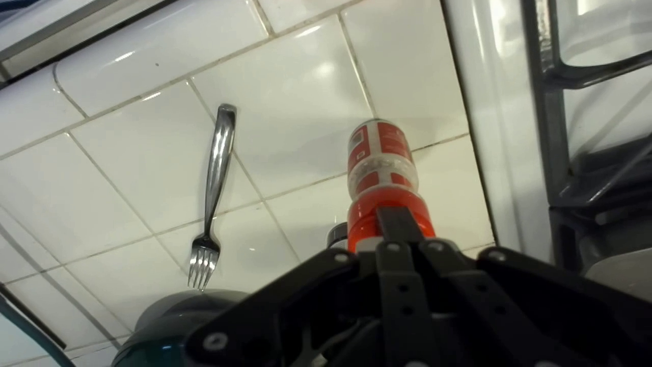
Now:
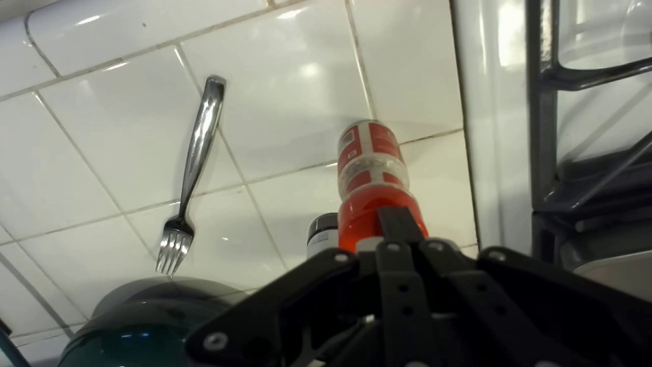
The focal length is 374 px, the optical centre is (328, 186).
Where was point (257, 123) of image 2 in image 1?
[268, 144]
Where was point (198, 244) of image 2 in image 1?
[224, 258]
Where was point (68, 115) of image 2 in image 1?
[97, 150]
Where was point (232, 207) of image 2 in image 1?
[252, 222]
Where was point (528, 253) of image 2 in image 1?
[549, 247]
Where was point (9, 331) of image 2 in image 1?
[63, 345]
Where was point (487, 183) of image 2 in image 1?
[499, 183]
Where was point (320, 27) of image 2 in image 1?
[319, 50]
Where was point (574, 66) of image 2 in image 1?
[578, 62]
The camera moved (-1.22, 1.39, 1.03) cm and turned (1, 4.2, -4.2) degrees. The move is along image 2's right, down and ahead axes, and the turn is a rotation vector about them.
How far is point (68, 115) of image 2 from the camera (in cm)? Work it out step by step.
Match in image 1: (97, 150)
Lens distortion: small
Without the rotation = (97, 150) rotated by (-1, -4.2, 4.2) degrees = (61, 136)
Disparity in y = 136 - 115 = 21 px
Pixels from centre = 136 - 186 = -50 px
Depth = (focal length · move down - pixels from centre · move ahead) / disparity = (374 · 1.39 - (-50) · 1.03) / 21 = (519.86 - (-51.5)) / 21 = 571.36 / 21 = 27.2 cm
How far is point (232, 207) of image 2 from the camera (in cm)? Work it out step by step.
Match in image 1: (252, 222)
Lens distortion: small
Without the rotation = (252, 222) rotated by (-1, -4.2, 4.2) degrees = (220, 223)
Disparity in y = 223 - 207 = 16 px
Pixels from centre = 223 - 186 = 37 px
Depth = (focal length · move down - pixels from centre · move ahead) / disparity = (374 · 1.39 - 37 · 1.03) / 16 = (519.86 - 38.11) / 16 = 481.75 / 16 = 30.1 cm
